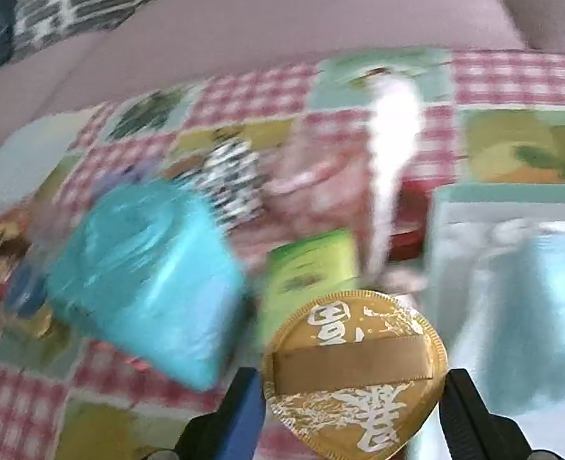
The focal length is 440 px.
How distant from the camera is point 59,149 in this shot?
476 millimetres

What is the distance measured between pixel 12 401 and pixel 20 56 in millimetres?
1019

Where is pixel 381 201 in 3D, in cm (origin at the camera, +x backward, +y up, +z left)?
(-21.7, 1.4, -5.0)

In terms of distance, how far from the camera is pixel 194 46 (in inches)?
21.72

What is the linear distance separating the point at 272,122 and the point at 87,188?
0.189 m

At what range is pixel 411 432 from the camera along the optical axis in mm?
102

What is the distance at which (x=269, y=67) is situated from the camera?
1.432ft

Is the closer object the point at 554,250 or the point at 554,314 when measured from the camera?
the point at 554,314

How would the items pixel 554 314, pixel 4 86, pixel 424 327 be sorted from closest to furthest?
pixel 424 327 < pixel 554 314 < pixel 4 86

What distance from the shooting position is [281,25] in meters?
0.513

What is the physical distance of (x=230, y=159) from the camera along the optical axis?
0.253 meters

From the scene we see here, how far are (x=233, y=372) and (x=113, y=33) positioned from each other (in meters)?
0.776

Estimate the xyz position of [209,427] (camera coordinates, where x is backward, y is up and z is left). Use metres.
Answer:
(-0.088, -0.043, 0.017)

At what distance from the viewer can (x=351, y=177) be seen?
0.228 metres

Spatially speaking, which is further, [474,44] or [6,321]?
[474,44]

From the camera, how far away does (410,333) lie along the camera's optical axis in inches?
4.43

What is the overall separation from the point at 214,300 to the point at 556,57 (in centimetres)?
35.9

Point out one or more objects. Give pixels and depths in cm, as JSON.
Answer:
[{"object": "gold powder puff", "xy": [354, 387], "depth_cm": 10.8}]
